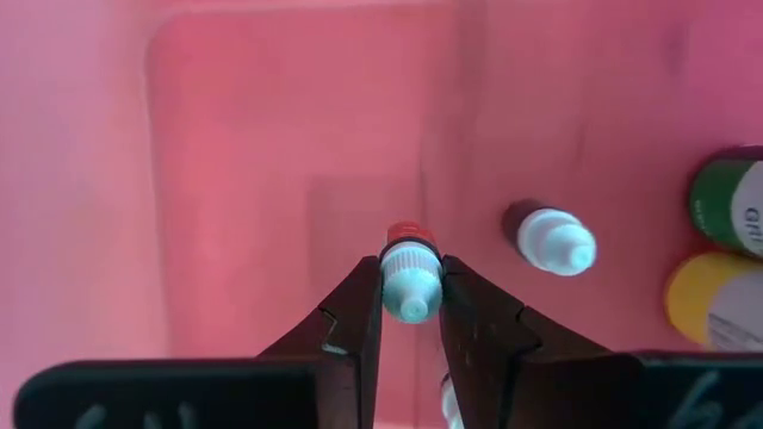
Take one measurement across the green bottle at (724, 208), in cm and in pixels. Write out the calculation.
Physical span ≈ 3.1 cm
Edge pixels: (724, 151), (724, 247)
Apparent span = 247 − 151 = 96 px
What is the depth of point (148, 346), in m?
0.171
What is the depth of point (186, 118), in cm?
15.4
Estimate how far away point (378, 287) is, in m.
0.087
